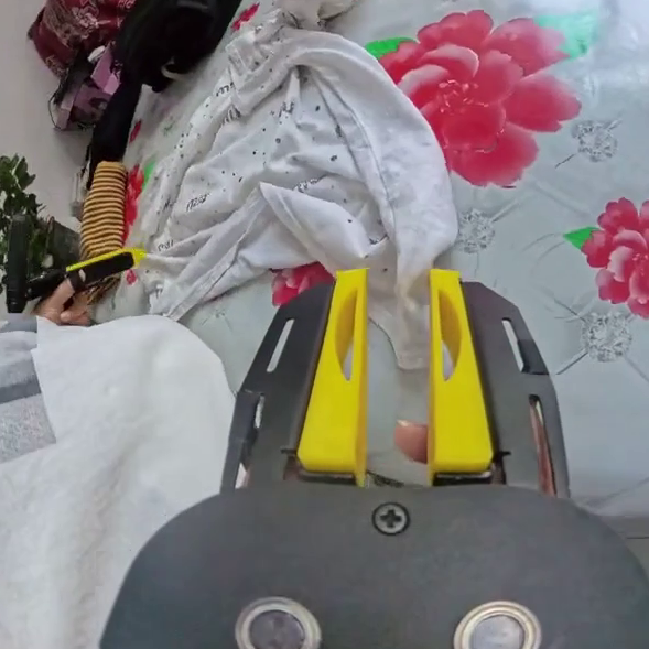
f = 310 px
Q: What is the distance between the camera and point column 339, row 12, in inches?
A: 11.3
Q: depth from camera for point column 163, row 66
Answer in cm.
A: 54.9
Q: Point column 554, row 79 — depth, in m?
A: 0.154
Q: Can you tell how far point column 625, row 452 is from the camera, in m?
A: 0.144
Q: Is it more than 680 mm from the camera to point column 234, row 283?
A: no
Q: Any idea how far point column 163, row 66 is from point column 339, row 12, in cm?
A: 54.5
